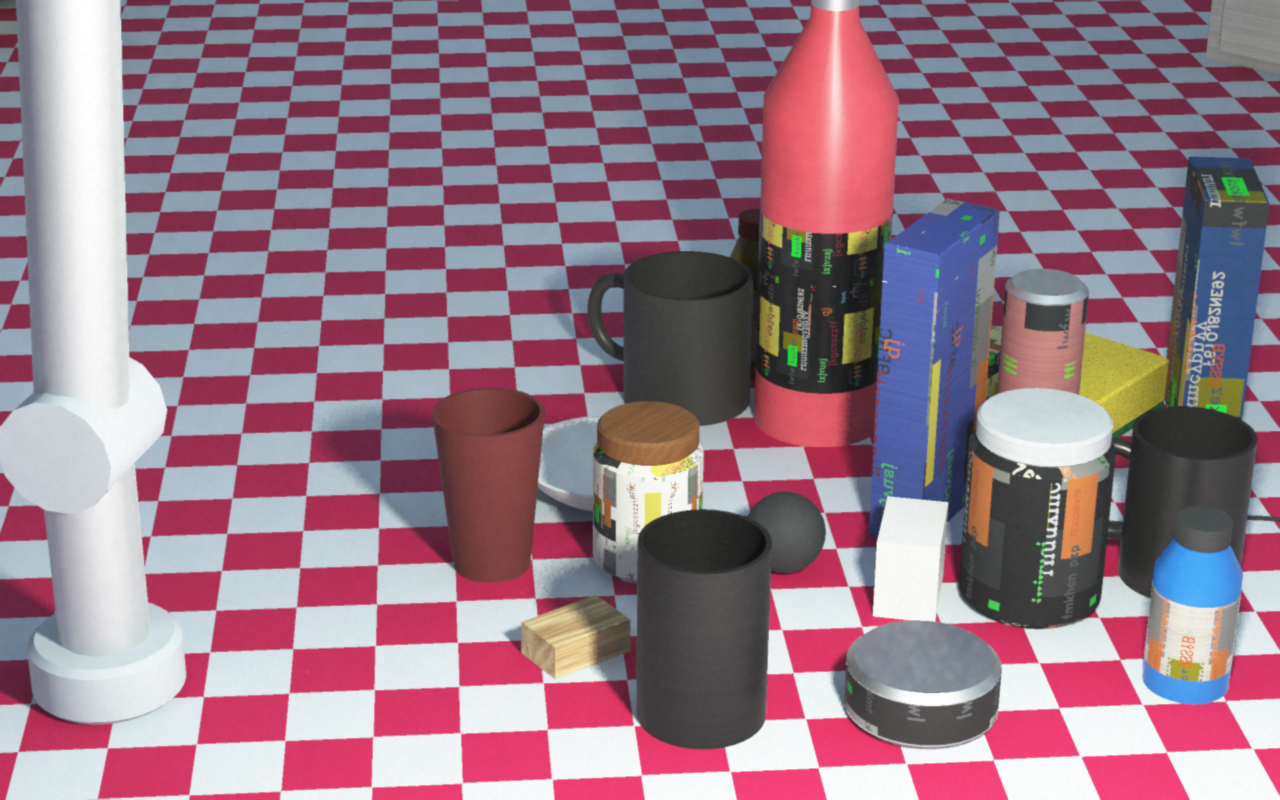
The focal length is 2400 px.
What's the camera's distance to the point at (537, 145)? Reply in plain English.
Approximately 217cm.

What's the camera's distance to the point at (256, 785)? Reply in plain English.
Approximately 126cm.

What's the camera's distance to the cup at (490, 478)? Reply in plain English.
Approximately 142cm.

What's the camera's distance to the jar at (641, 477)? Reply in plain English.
Approximately 142cm.

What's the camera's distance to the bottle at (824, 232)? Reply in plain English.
Approximately 156cm.

